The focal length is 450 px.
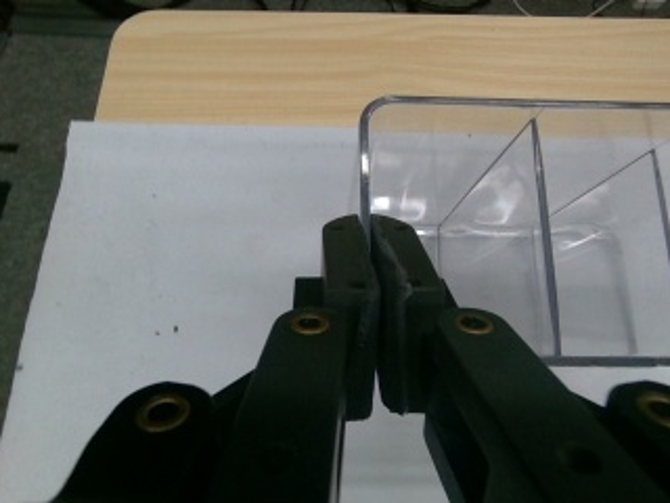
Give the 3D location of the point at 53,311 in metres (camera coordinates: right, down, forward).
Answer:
(-0.119, 0.025, 0.189)

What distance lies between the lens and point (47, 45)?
3.295ft

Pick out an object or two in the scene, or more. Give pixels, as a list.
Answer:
- clear box [562, 233]

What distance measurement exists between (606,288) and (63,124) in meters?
1.050

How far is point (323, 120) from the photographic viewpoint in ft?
0.803

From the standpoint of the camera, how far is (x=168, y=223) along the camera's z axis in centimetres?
20.4

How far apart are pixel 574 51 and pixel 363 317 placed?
0.256 metres

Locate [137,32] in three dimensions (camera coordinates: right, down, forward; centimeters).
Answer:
(-11.7, -13.0, 26.6)

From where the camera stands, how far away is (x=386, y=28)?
26.7 cm

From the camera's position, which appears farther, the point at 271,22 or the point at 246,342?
the point at 271,22

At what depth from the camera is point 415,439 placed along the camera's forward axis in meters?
0.180

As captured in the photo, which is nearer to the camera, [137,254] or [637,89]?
[137,254]

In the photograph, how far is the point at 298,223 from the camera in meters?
0.207

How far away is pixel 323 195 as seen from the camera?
0.212 meters

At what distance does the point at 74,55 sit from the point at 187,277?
1053mm

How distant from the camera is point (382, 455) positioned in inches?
6.99

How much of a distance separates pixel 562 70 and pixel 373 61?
107 mm

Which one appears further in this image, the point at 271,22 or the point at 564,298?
the point at 271,22
